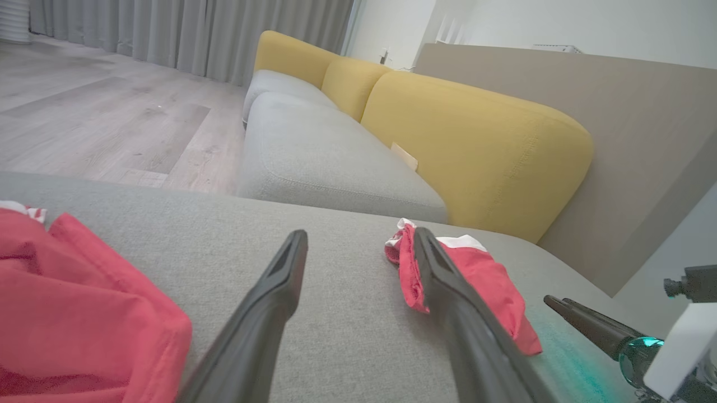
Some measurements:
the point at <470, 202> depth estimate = 801 millimeters
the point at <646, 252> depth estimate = 782 millimeters
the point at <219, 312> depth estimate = 213 millimeters
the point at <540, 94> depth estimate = 975 millimeters
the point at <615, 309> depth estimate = 481 millimeters
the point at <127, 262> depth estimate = 213 millimeters
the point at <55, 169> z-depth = 848 millimeters
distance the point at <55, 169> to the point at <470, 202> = 1333 millimeters
